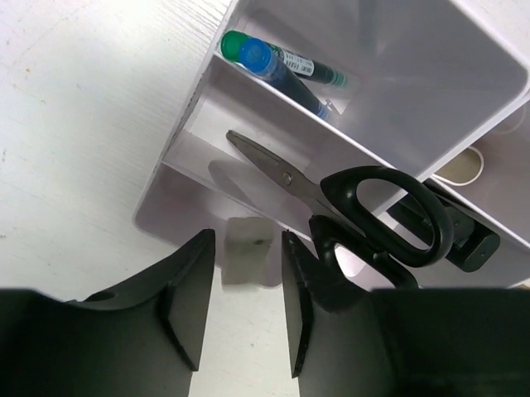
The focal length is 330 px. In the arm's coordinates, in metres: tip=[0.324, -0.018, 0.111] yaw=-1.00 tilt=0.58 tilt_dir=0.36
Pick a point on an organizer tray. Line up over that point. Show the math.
Organizer tray: at (431, 100)
Going straight down, the gripper lands at: (246, 235)
Offset right in the picture ≈ 0.080 m
Offset up in the picture ≈ 0.060 m
Picture right, in the arm's axes = (cos(yaw), sin(yaw)) = (cos(-1.00), sin(-1.00)) = (0.540, -0.841)
Picture up, in the arm's axes = (-sin(yaw), cos(yaw)) = (0.841, 0.540)
Move = offset right × picture right + offset up × picture up = 0.080 × (0.540, -0.841) + 0.060 × (0.841, 0.540) = (0.094, -0.035) m
Target = tip + move = (0.324, -0.018) + (0.094, -0.035) = (0.418, -0.053) m
Distance to move = √(0.094² + (-0.035)²) = 0.100 m
Lined up before moving (within 0.02 m)? 0.100 ≥ 0.02, so no
